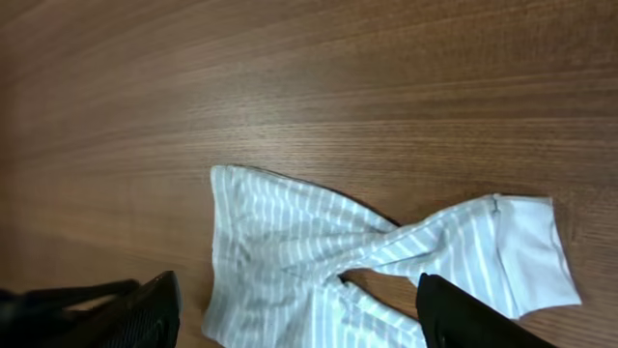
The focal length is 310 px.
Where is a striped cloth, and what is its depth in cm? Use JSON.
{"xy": [296, 235], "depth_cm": 28.0}
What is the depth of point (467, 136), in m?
0.212
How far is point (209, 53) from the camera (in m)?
0.324
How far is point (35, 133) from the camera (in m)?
0.523
